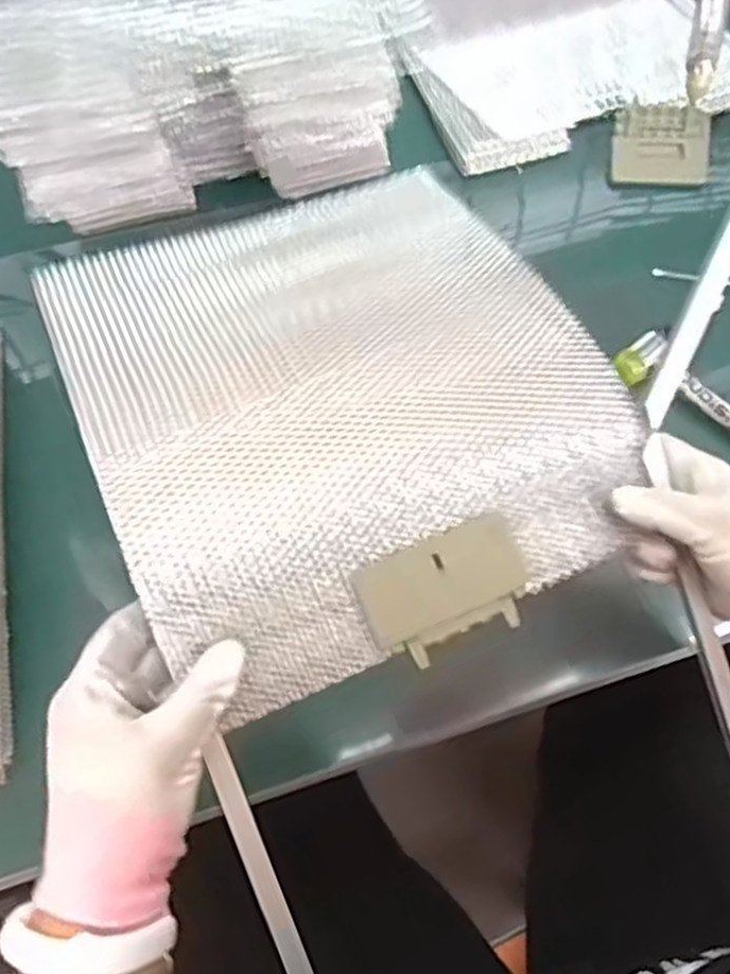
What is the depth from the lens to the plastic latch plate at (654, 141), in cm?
76.5
